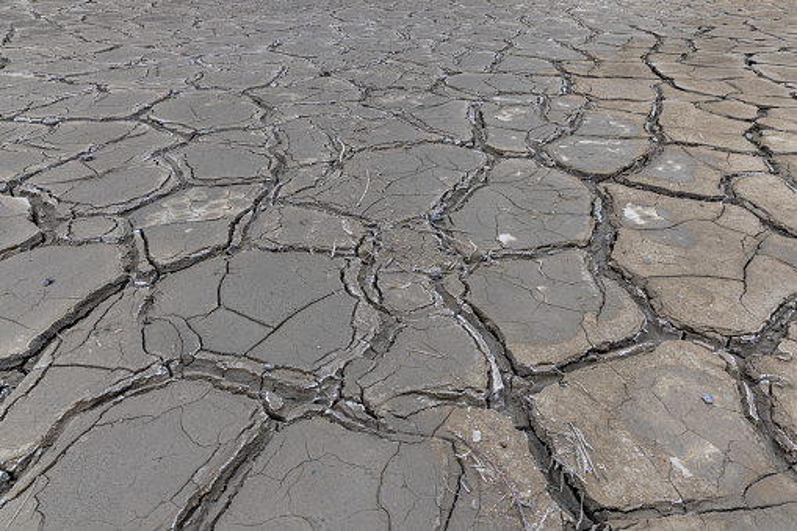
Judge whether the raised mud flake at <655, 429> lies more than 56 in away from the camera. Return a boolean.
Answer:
false
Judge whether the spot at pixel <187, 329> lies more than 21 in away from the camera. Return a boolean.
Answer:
true
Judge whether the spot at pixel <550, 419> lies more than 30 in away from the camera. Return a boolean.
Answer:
true
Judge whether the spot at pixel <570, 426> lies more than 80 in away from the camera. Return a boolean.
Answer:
false
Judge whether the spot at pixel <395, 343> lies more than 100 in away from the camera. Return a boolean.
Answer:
false
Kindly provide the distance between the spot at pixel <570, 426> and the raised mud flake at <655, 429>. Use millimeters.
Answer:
It's about 154 mm.
